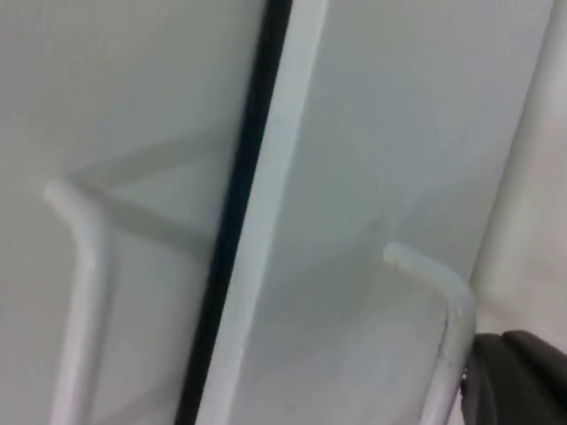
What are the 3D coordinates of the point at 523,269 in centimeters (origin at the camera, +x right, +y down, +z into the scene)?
(7.4, 1.5, 17.2)

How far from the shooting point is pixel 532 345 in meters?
0.109

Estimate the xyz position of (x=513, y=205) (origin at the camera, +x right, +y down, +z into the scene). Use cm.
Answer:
(7.3, -0.5, 17.7)

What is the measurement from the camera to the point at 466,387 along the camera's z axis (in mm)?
117

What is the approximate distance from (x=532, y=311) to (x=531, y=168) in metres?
0.045

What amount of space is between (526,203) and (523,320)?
0.121 feet

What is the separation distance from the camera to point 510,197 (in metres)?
0.178

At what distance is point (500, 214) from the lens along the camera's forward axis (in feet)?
0.590

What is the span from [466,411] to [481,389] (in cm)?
1.7

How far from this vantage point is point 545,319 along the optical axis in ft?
0.544

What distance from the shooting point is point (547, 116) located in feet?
0.559

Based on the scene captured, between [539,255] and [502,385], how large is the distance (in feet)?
0.287

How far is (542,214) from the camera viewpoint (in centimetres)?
16.9

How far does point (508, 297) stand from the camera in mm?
175

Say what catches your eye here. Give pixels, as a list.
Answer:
- handle [459,317]
